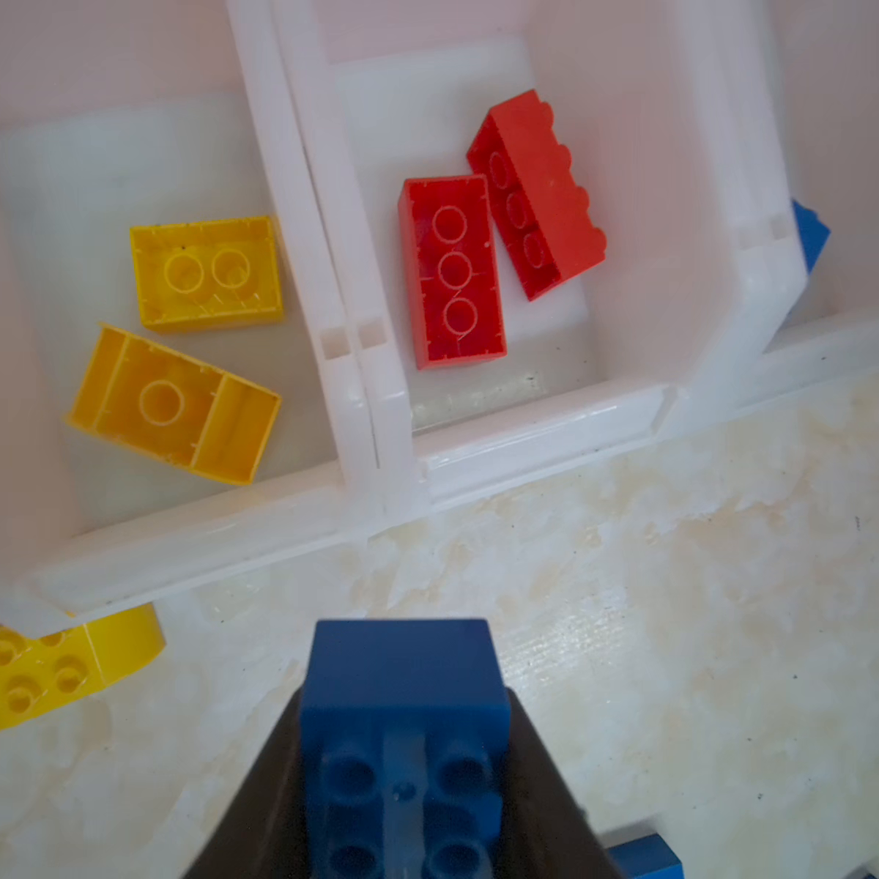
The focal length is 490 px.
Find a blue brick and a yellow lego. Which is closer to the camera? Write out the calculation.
Blue brick: at (403, 709), depth ≈ 7.6 cm
Yellow lego: at (154, 401), depth ≈ 15.4 cm
Compare the depths: 7.6 < 15.4
Closer to the camera: blue brick
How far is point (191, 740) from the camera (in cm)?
19.6
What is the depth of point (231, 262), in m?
0.174
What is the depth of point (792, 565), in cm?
23.3
